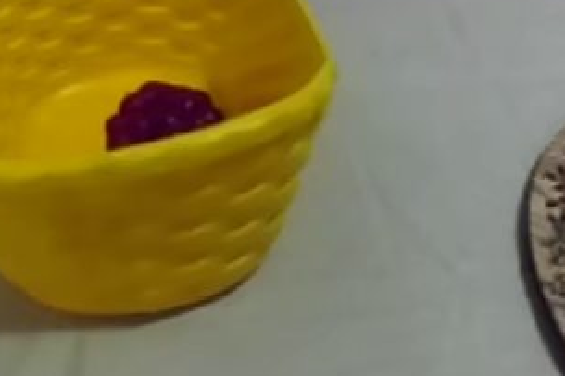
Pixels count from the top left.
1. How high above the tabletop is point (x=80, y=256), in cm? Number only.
6.0
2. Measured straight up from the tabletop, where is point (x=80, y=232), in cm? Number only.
7.7
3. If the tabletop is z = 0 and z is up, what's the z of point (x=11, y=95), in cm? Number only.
2.8
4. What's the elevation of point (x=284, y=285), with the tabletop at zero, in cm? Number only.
0.0
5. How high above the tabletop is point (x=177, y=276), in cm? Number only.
3.2
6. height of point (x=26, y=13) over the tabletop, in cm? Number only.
7.0
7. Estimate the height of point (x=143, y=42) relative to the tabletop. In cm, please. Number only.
2.6
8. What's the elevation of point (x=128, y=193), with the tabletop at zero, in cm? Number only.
9.6
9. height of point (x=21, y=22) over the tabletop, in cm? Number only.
6.4
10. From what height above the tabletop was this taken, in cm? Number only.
28.4
